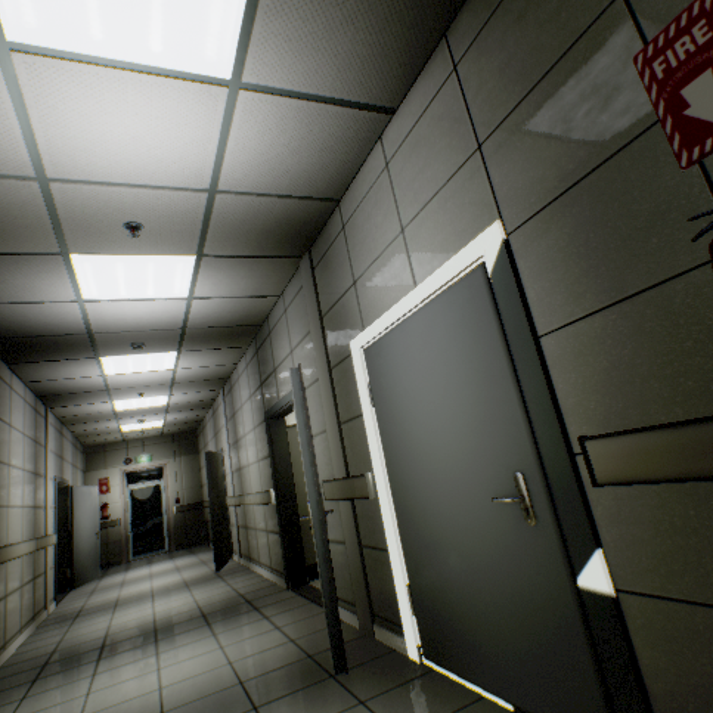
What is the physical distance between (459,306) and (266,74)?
1.59 m

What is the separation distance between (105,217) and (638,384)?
11.5 feet

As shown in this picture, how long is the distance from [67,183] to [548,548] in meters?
3.40

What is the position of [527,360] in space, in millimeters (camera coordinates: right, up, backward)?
(747, -11, -2029)

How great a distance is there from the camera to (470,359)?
241cm

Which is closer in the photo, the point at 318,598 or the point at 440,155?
the point at 440,155

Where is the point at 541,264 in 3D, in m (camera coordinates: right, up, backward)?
(0.78, 0.39, -1.93)

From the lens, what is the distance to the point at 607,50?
1551 millimetres

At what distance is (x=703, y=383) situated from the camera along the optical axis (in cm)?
141

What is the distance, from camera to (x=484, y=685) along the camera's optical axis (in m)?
2.56

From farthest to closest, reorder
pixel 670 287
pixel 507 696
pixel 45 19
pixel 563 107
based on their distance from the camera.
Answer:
pixel 507 696 > pixel 45 19 > pixel 563 107 > pixel 670 287

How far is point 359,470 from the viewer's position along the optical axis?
12.6ft

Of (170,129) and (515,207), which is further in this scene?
(170,129)

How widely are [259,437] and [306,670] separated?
155 inches

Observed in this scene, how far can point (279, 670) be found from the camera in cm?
356

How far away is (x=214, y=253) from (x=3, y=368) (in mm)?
3695

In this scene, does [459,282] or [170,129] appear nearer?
[459,282]

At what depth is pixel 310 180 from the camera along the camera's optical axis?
3.39 metres

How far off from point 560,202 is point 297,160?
6.38 ft

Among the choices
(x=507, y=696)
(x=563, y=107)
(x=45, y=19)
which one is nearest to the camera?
(x=563, y=107)

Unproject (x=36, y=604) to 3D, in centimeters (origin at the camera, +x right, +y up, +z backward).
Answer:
(-458, -352, -729)

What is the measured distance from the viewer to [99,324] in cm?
534

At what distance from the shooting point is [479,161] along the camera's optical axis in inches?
87.1
